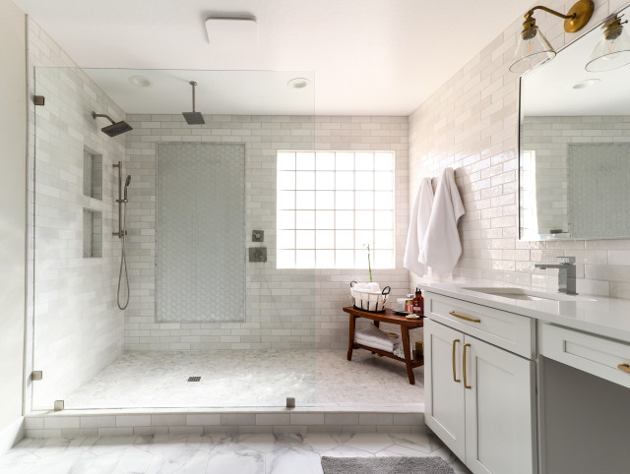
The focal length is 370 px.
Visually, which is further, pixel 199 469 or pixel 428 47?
pixel 428 47

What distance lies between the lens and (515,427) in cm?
147

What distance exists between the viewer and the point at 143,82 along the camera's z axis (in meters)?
2.73

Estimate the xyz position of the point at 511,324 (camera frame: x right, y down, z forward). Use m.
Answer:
(0.80, 0.35, 1.51)

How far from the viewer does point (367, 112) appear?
3961 millimetres

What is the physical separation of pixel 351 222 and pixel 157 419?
2682 mm

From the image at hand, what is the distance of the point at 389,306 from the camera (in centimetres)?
398

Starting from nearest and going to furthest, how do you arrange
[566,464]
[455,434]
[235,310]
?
[566,464], [455,434], [235,310]

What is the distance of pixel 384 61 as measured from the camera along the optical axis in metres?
2.84

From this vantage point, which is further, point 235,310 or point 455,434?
point 235,310

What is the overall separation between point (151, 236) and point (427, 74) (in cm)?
250

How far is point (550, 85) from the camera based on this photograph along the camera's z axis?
1965 mm

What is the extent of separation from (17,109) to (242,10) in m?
1.47

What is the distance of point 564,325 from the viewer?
1.27 meters

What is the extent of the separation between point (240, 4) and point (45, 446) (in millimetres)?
2831

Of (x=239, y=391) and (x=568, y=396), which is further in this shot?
(x=239, y=391)

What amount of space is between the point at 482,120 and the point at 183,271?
2325 millimetres

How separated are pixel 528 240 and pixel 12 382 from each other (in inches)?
122

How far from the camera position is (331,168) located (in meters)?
4.18

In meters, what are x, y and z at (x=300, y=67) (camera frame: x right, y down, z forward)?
(-0.11, -1.34, 2.93)

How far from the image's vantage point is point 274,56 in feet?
9.14

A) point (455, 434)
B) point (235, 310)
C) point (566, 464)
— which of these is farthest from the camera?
point (235, 310)

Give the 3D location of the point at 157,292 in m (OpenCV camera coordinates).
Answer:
(-1.06, 0.38, 2.51)
